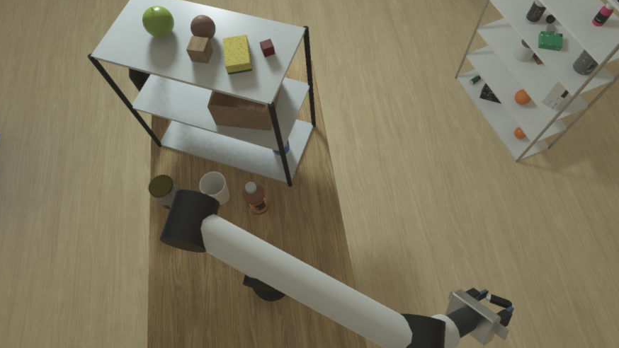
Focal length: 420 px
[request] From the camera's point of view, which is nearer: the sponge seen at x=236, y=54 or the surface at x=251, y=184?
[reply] the sponge seen at x=236, y=54
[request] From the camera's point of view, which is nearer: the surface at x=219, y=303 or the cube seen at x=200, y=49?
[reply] the cube seen at x=200, y=49
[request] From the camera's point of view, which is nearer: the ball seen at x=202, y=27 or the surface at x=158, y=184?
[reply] the ball seen at x=202, y=27
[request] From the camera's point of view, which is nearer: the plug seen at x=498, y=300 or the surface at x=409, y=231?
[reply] the plug seen at x=498, y=300
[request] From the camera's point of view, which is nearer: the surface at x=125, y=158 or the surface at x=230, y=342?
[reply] the surface at x=230, y=342
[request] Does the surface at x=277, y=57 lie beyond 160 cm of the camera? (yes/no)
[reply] no
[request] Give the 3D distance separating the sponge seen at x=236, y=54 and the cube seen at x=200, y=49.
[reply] about 8.3 cm
